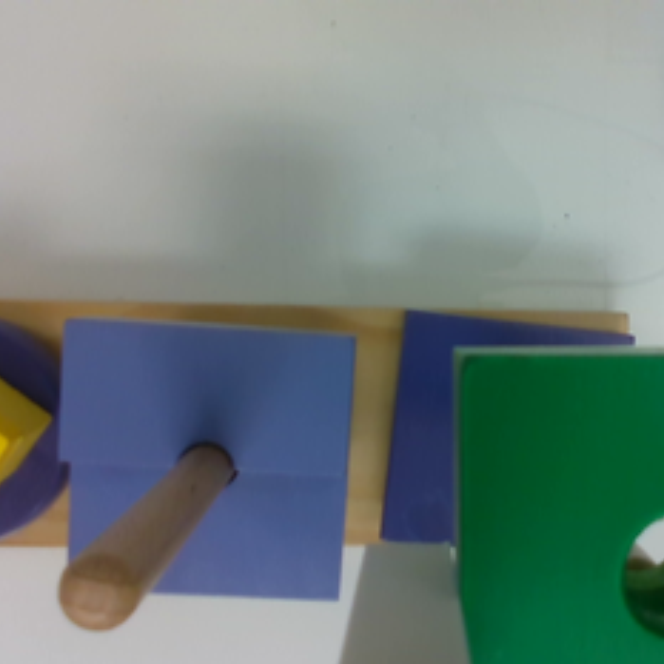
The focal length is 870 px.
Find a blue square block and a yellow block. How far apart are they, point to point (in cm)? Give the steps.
Blue square block: at (152, 391), depth ~ 23.8 cm
Yellow block: at (12, 420), depth ~ 26.9 cm
Gap across the image ~ 5.3 cm
Depth gap = 26.9 - 23.8 = 3.1 cm
Distance = sqrt(gap across the image**2 + depth gap**2) = sqrt(5.3**2 + 3.1**2) = 6.1 cm
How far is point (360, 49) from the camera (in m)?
0.327
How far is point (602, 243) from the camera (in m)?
0.336
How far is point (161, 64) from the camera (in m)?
0.323
